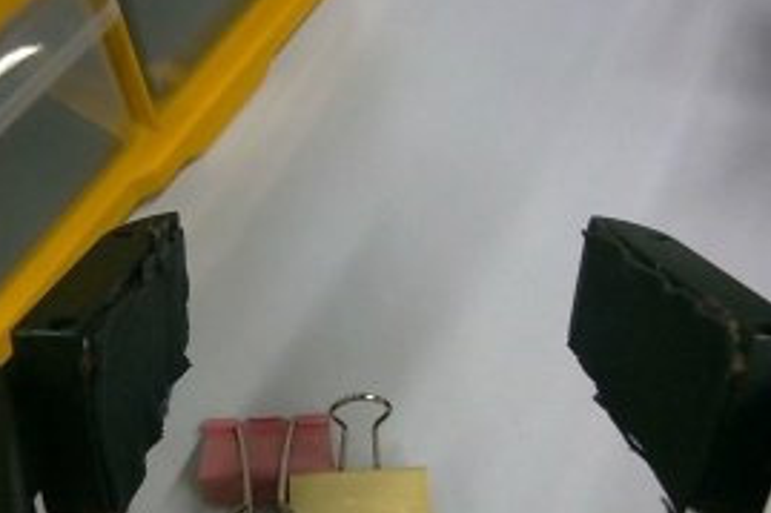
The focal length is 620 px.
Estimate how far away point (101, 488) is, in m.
0.07
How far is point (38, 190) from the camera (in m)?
0.20
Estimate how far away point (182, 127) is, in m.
0.24
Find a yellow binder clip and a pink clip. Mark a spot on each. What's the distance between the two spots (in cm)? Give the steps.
Yellow binder clip: pixel (359, 505), depth ≈ 18.0 cm
Pink clip: pixel (219, 474), depth ≈ 18.6 cm
Gap across the image ≈ 4.2 cm
Depth gap = 18.6 - 18.0 = 0.6 cm
Straight-line distance = √(gap across the image² + depth gap²) = √(4.2² + 0.6²) = 4.2 cm
